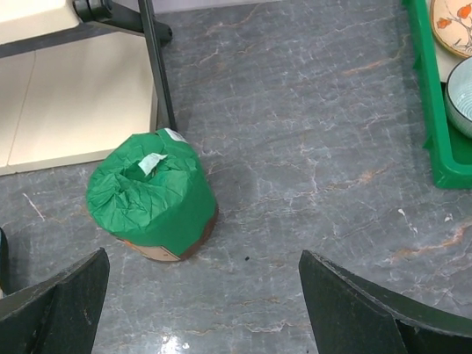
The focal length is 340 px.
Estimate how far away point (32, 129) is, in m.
0.537
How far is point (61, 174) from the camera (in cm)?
52.0
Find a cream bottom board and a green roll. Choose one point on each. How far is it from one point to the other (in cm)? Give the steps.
Cream bottom board: pixel (57, 105), depth ≈ 54.6 cm
Green roll: pixel (149, 195), depth ≈ 32.2 cm
Difference in the image plane ≈ 24.1 cm
Depth difference = 54.6 − 32.2 = 22.4 cm
Total distance = √(difference in the image plane² + depth difference²) = √(24.1² + 22.4²) = 32.9 cm
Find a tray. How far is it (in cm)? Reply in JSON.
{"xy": [464, 153], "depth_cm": 39.6}
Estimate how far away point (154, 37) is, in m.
0.435
